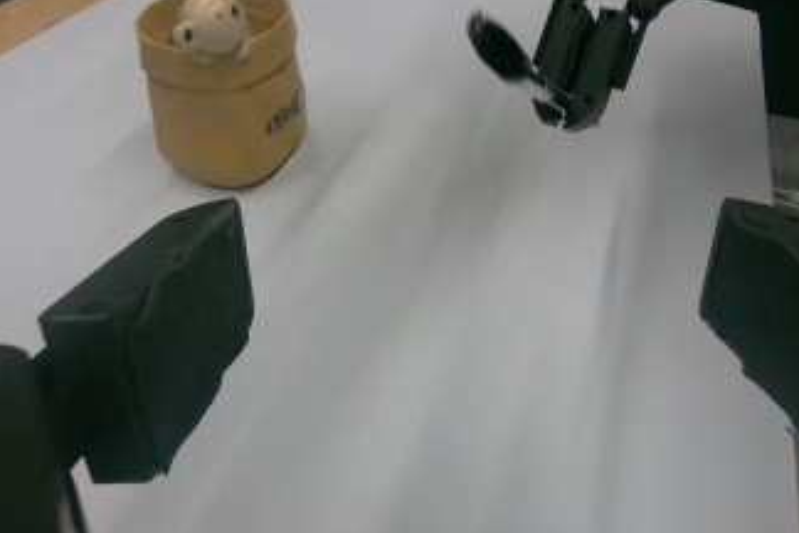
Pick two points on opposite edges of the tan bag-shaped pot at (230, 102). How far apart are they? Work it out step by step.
Real size ~ 7.4 cm
Opposite edges: (148, 96), (300, 73)
Size in pixels = sqrt((300 - 148)**2 + (96 - 73)**2) = 154 px
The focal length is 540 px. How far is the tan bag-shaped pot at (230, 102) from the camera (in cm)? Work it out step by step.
Depth = focal length * real size / size in pixels = 540 * 7.4 / 154 = 25.9 cm
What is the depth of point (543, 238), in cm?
28.5
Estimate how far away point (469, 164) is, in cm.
32.2
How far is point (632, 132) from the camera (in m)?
0.354
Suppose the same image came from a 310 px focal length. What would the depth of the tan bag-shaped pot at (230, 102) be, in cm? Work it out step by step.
Depth = focal length * real size / size in pixels = 310 * 7.4 / 154 = 14.9 cm
